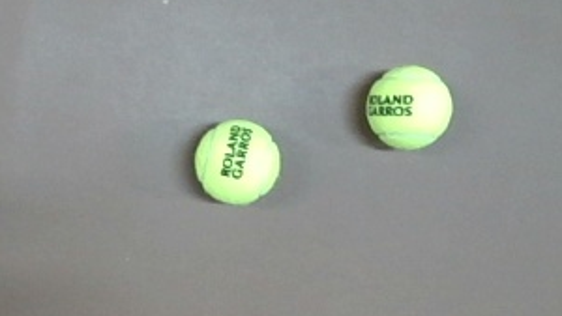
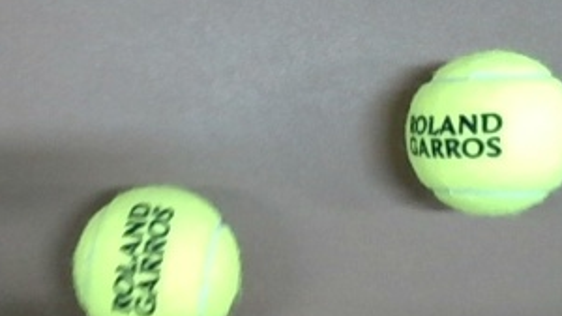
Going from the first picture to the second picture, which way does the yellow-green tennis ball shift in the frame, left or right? right
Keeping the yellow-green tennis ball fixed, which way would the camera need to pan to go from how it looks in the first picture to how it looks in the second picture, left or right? left
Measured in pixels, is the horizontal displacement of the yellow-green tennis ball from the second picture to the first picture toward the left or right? left
